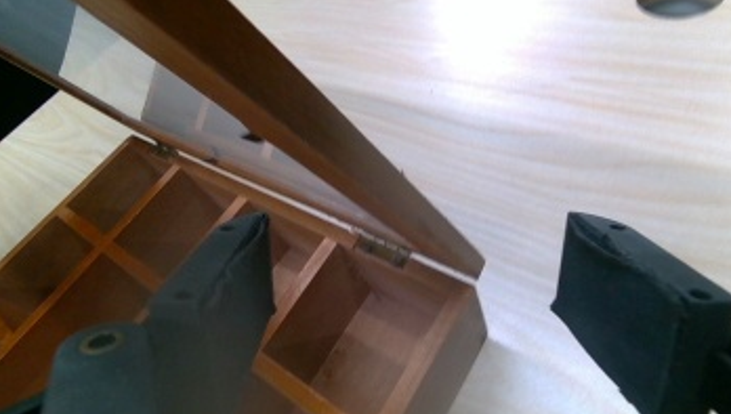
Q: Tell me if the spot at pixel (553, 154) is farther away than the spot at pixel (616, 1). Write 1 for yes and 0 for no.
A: 0
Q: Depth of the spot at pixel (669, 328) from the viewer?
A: approx. 67 millimetres
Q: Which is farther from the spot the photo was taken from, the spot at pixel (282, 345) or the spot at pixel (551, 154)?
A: the spot at pixel (551, 154)
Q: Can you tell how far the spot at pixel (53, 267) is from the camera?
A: approx. 285 millimetres
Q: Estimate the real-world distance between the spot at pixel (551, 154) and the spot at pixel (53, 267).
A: approx. 307 millimetres
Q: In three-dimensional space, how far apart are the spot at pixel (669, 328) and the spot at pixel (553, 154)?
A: approx. 202 millimetres
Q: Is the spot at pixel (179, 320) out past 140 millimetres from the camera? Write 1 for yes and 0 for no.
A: 0
